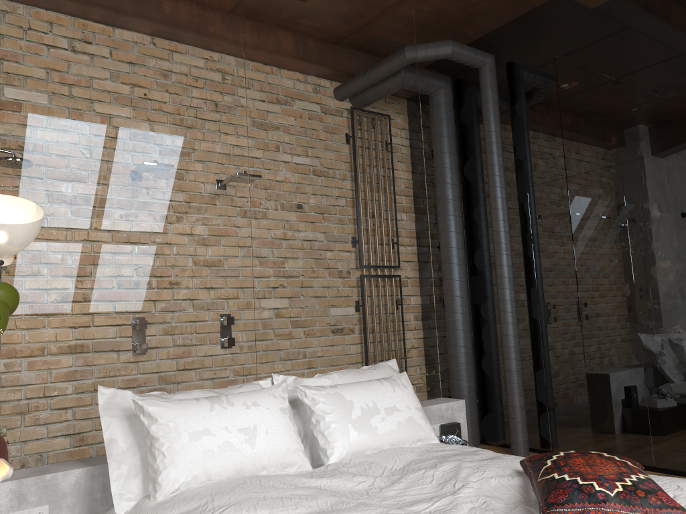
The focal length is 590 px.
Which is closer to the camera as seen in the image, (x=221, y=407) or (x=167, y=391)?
(x=221, y=407)

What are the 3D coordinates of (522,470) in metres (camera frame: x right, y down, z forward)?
(0.71, 0.85, 2.36)

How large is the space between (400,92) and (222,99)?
1405mm

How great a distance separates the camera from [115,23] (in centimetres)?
300

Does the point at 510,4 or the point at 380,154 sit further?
the point at 510,4

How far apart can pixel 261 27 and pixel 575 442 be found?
3.50 m

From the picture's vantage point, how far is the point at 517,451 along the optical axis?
4.32 m

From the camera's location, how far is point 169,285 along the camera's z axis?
3000mm

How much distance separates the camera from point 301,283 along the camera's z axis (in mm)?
3478

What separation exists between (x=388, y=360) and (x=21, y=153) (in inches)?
92.9

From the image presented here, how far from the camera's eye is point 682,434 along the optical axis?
12.0 ft

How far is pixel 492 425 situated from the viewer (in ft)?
15.8

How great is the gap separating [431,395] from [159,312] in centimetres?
195

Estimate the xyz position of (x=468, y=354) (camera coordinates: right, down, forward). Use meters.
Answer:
(1.01, 0.79, 4.79)

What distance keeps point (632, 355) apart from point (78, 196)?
347 cm

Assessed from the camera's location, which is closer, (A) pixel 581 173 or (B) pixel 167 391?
(B) pixel 167 391

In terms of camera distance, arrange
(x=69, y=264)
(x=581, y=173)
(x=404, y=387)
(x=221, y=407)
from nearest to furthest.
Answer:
1. (x=221, y=407)
2. (x=69, y=264)
3. (x=404, y=387)
4. (x=581, y=173)

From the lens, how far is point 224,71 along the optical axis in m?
3.34

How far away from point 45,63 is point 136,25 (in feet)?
1.73

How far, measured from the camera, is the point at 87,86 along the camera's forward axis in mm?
2879

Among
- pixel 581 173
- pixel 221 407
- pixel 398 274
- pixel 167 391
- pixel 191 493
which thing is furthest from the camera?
pixel 581 173

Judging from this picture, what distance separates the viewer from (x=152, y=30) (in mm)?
3114

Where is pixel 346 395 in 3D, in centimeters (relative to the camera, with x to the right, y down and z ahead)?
(1, 68, 292)
